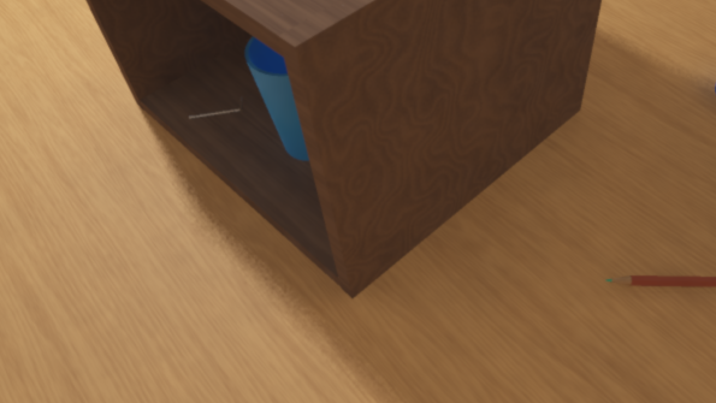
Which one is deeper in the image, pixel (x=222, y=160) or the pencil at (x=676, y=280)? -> pixel (x=222, y=160)
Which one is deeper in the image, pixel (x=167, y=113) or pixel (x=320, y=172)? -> pixel (x=167, y=113)
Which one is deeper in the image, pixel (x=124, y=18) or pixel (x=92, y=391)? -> pixel (x=124, y=18)
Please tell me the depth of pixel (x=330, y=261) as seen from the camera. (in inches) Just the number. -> 21.2
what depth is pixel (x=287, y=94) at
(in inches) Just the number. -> 21.3
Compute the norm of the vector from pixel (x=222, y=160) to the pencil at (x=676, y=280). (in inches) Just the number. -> 16.0
